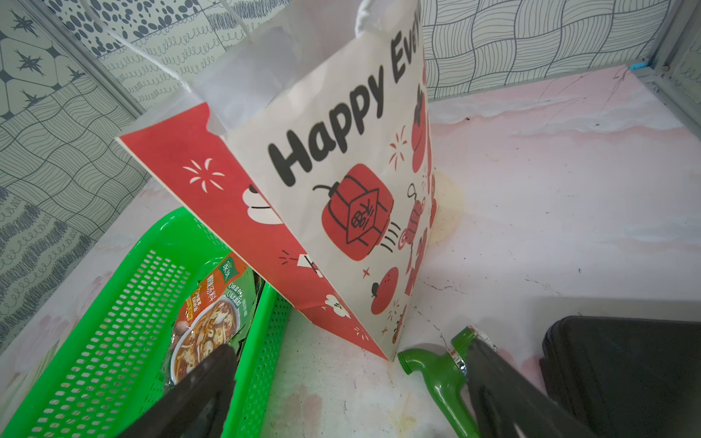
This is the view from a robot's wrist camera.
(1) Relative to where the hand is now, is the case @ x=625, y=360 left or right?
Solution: right
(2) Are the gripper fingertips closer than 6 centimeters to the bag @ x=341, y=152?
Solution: No
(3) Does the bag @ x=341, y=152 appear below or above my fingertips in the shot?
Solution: Above
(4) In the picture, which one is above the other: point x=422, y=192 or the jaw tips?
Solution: Point x=422, y=192
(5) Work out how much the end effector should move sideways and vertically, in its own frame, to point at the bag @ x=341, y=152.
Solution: Left 0.4 centimeters; up 6.1 centimeters
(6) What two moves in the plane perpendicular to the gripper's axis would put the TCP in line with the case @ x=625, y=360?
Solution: Right 18.6 centimeters; down 6.8 centimeters
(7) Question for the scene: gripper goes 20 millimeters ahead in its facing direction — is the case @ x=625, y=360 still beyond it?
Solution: Yes
